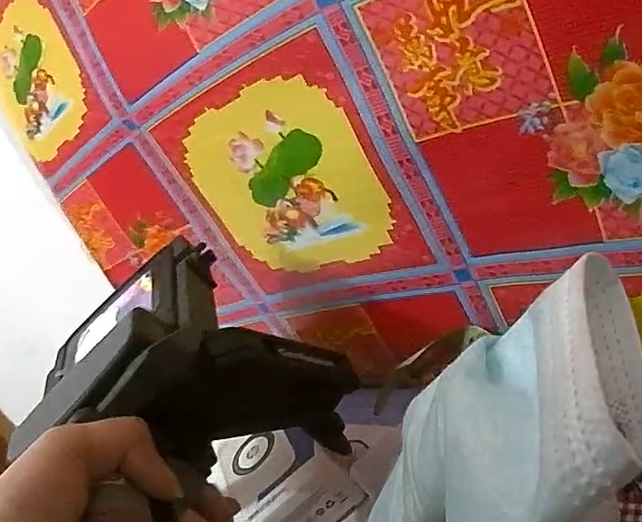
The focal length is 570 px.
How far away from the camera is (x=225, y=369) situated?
19.5cm

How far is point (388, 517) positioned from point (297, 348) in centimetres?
12.1

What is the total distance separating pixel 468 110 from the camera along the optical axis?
21.8cm

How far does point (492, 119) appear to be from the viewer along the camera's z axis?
0.705 feet

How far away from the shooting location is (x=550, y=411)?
7.6 centimetres

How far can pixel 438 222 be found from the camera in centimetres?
26.0

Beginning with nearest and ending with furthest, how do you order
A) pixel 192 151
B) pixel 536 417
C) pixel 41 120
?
pixel 536 417 < pixel 192 151 < pixel 41 120

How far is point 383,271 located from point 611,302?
8.34 inches

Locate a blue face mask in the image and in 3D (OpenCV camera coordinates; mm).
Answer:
[523, 441], at (32, 28, 82)

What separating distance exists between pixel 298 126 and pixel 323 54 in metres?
0.040

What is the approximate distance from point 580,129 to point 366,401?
22.4 centimetres

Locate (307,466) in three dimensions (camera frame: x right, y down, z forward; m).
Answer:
(-0.009, 0.096, 0.259)

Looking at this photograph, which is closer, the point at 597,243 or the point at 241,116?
the point at 597,243

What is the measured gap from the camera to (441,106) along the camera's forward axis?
0.732 ft

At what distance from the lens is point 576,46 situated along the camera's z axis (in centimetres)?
18.0

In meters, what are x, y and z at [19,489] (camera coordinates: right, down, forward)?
(-0.084, 0.052, 0.126)

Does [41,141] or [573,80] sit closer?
[573,80]

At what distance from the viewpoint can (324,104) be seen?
0.252 metres
